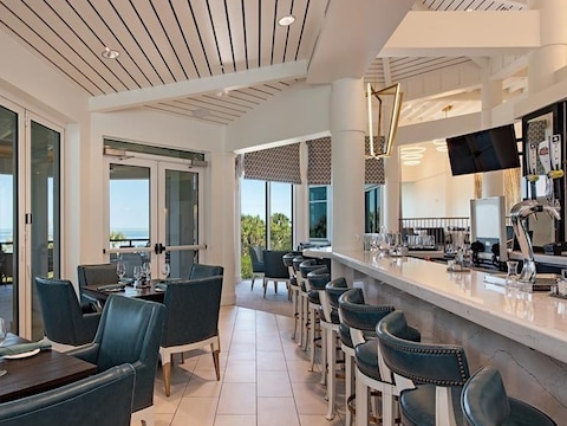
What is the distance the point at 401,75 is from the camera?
328 inches

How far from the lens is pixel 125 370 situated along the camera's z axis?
1261mm

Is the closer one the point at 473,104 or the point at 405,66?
the point at 405,66

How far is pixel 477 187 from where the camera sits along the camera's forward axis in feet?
40.2

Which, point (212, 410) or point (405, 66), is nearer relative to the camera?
point (212, 410)

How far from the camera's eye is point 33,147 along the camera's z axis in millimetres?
4449

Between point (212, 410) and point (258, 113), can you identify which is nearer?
point (212, 410)

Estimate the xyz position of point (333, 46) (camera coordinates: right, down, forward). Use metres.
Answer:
(0.44, -1.48, 3.81)

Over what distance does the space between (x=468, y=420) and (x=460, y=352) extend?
1.61 ft

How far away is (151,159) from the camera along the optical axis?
6491 mm

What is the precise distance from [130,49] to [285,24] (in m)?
1.55

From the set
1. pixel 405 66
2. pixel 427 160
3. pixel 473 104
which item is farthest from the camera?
pixel 427 160

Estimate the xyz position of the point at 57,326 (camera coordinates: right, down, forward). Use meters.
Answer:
(-1.97, 0.98, 3.46)

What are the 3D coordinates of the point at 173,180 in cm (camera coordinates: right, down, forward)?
(-185, -54, 682)

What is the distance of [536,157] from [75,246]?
18.7 feet

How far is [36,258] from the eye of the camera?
4.48 metres

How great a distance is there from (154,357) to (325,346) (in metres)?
1.57

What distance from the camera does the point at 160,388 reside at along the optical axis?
3575 millimetres

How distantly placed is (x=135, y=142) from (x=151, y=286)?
9.52 ft

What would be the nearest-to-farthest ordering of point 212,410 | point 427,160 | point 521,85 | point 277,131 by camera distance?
point 212,410 < point 277,131 < point 521,85 < point 427,160

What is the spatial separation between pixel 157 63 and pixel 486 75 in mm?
6099

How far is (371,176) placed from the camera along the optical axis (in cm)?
986

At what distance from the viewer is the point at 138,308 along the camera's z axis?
2.34m
